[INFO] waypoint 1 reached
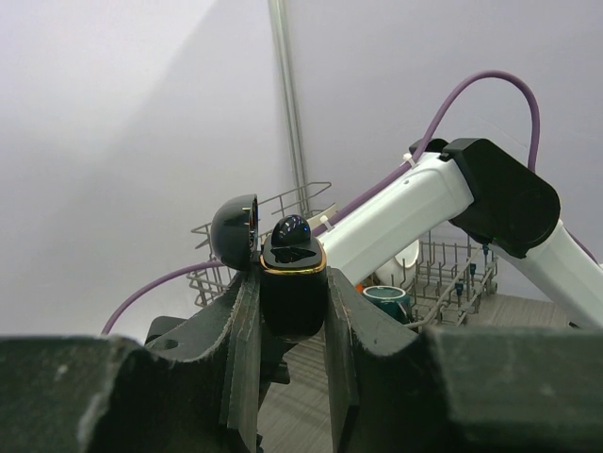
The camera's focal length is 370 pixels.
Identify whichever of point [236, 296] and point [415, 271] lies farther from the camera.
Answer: point [415, 271]
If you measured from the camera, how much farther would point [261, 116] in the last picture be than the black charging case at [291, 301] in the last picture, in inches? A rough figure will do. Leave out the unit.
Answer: 34
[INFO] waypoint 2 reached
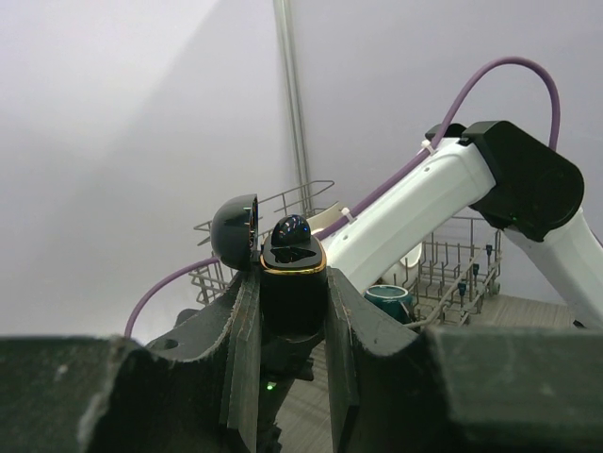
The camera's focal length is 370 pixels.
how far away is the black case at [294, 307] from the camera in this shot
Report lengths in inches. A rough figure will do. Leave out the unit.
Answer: 5
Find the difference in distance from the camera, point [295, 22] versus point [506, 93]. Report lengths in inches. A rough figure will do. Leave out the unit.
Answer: 11
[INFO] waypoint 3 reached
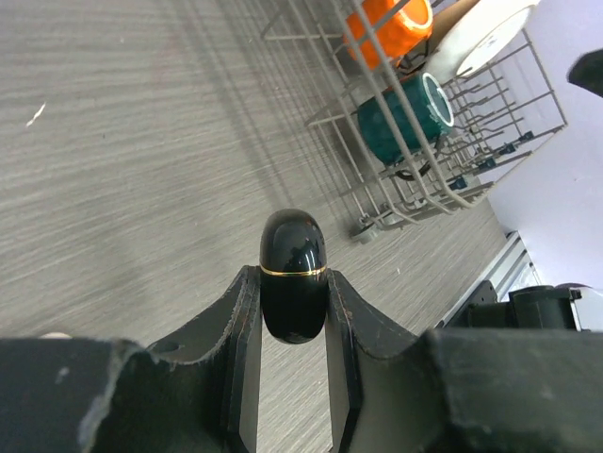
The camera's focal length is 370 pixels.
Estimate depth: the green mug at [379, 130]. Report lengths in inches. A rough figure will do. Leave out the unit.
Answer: 17
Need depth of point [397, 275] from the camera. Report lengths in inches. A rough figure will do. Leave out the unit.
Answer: 19
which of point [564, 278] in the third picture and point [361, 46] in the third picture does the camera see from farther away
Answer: point [564, 278] in the third picture
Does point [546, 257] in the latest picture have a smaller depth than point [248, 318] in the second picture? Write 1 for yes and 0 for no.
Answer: 0
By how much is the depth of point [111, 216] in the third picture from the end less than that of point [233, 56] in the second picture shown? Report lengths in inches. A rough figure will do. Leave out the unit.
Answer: 7
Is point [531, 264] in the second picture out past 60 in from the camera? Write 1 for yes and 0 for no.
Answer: 0
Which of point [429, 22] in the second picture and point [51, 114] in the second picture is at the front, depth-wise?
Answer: point [51, 114] in the second picture
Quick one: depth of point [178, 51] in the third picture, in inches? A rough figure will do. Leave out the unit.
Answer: 15
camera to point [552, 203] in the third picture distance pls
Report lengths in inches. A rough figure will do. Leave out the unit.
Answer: 27
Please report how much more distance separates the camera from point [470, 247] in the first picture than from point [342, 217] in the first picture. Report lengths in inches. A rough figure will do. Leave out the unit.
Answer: 19
